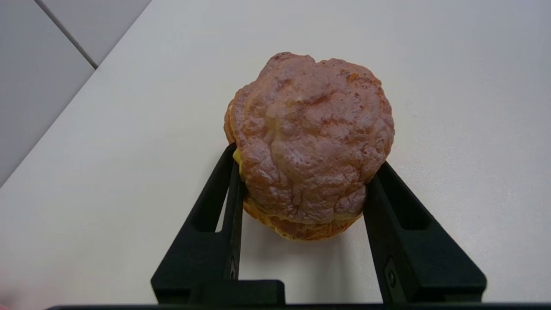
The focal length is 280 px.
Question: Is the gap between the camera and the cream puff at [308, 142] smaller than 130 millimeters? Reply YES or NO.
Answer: YES

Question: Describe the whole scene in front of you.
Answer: Your two black gripper fingers are on either side of a round, bumpy, golden-brown item that looks like a cream puff. Behind it is a plain, pale surface. A grey area with a dark seam shows in the upper left corner.

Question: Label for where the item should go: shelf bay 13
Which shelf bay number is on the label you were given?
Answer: Bay 13

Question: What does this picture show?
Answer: It shows a golden-brown, puff-like pastry between black gripper fingers against a plain, pale surface.

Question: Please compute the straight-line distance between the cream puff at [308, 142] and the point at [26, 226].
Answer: Approx. 185 millimeters

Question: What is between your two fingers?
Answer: A round, browned item that looks like a cream puff is between your two black fingers.

